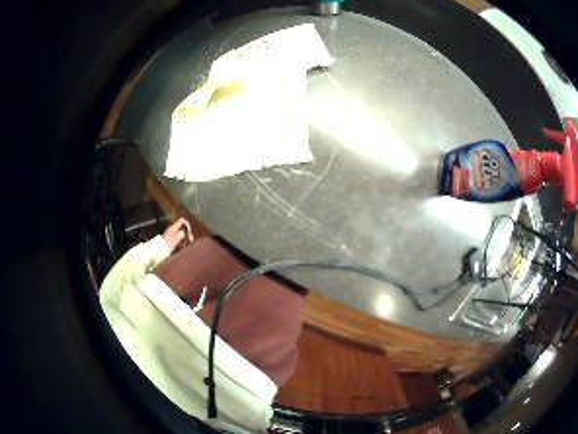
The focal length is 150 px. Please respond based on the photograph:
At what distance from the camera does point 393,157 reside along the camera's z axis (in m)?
0.182

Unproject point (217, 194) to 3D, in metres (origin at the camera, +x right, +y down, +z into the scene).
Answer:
(-0.137, -0.043, 0.272)

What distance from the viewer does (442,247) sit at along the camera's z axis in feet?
0.563

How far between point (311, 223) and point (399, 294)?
8.53 inches

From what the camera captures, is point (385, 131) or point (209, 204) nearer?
point (385, 131)

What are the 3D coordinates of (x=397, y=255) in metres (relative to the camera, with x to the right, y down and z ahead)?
(0.178, 0.064, 0.199)

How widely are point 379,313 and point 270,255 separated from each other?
0.809ft

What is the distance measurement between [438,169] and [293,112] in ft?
0.861

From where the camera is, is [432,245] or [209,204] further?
[209,204]

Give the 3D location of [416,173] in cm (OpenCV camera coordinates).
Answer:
(19.9, -7.4, 17.3)

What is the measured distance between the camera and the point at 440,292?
6.95 inches

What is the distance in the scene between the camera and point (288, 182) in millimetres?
233

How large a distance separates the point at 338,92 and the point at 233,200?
259 mm

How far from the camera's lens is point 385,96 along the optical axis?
16.8 cm

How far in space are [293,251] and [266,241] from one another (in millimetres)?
51

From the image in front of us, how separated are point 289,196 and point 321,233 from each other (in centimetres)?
7.7

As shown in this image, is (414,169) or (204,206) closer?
(414,169)

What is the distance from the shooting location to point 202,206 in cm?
28.7

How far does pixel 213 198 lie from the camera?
276 millimetres

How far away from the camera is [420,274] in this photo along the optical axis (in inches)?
7.42

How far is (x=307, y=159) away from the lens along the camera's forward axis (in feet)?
0.713
